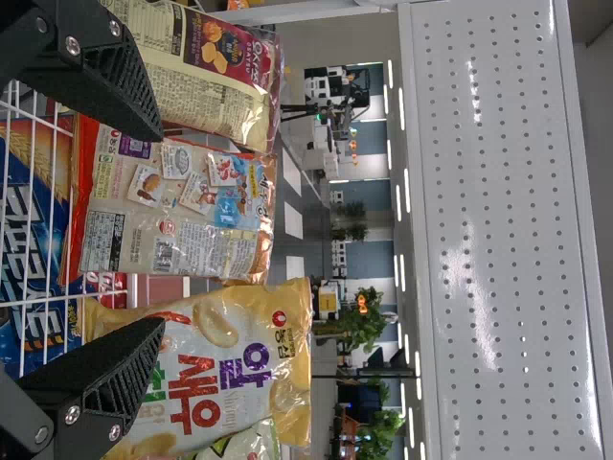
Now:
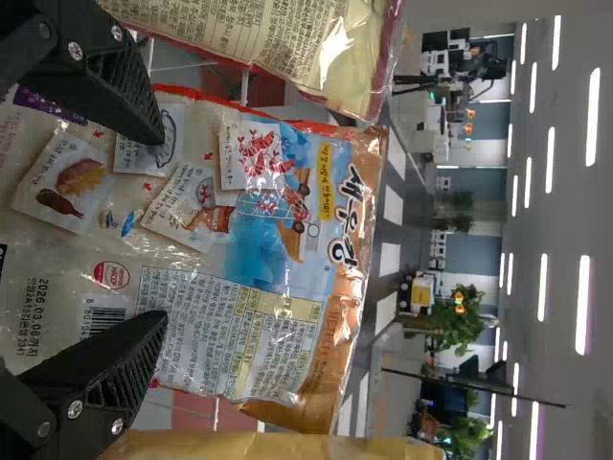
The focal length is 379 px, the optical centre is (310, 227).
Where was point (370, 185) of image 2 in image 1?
[271, 181]
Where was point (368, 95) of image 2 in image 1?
[266, 141]
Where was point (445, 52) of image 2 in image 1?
[326, 78]
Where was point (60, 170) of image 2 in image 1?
[143, 180]
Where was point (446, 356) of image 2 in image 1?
[356, 355]
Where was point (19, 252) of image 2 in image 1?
[129, 217]
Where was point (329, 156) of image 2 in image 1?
[254, 170]
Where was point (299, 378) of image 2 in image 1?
[249, 266]
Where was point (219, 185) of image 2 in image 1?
[210, 183]
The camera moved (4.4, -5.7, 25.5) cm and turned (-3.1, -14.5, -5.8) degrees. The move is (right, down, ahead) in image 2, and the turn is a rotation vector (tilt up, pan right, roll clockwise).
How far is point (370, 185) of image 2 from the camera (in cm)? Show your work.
Same point in image 1: (271, 181)
Lens distortion: small
Corrected for the turn = (271, 181) rotated by (3.1, 14.5, 5.8) degrees = (373, 161)
Parallax in y = 161 - 185 = -24 px
Pixels from centre = 161 - 227 = -66 px
Depth = (focal length · move down - pixels from centre · move ahead) / parallax = (379 · (-5.7) - (-66) · 25.5) / (-24) = (-2160.3 - (-1683)) / (-24) = -477.3 / (-24) = 19.9 cm
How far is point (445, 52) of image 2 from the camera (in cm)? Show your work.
Same point in image 1: (326, 78)
Lens distortion: small
Corrected for the turn = (326, 78) rotated by (3.1, 14.5, 5.8) degrees = (444, 53)
Parallax in x = 444 - 445 = -1 px, too small to triangulate
Depth ≈ 594.0 cm
